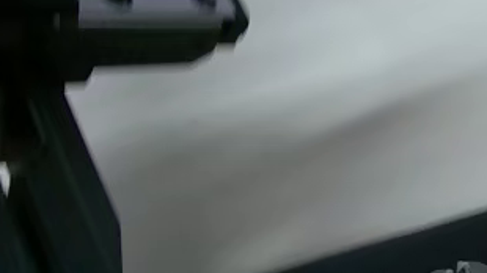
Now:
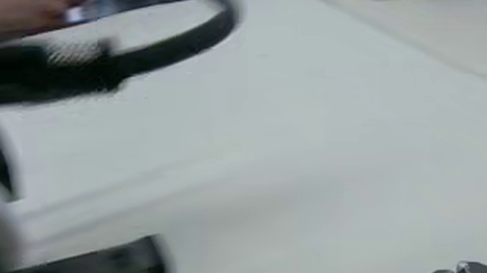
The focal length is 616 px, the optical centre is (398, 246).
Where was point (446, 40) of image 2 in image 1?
out of view
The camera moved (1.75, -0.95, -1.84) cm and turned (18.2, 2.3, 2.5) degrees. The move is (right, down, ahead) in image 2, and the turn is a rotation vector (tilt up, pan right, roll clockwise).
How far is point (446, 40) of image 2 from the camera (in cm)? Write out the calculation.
Match in image 1: out of view, so can't triangulate
Depth ≈ 44.4 cm
